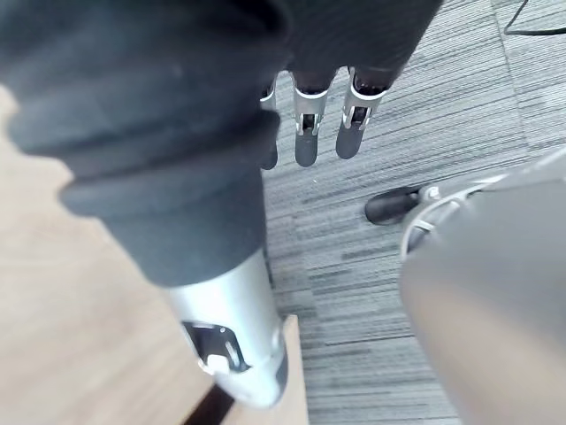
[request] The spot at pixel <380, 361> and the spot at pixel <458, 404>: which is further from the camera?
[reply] That would be the spot at pixel <380, 361>.
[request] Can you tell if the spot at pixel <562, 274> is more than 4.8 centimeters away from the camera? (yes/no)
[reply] yes
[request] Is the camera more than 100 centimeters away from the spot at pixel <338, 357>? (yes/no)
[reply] no
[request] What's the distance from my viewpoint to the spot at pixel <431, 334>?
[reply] Maybe 16.4 centimeters.
